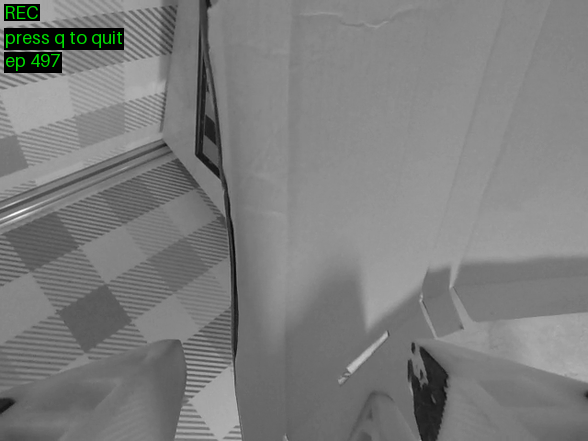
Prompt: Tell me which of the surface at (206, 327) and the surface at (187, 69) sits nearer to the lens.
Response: the surface at (187, 69)

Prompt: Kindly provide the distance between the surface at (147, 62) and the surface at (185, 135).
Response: 5.8 in

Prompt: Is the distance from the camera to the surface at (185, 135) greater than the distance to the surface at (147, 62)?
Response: yes

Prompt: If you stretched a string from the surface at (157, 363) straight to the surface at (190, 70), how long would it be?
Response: 23.5 in

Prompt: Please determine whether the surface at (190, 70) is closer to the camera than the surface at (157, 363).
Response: no

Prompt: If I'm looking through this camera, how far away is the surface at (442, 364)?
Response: 2.9 in

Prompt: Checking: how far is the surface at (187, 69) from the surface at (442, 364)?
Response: 24.5 in

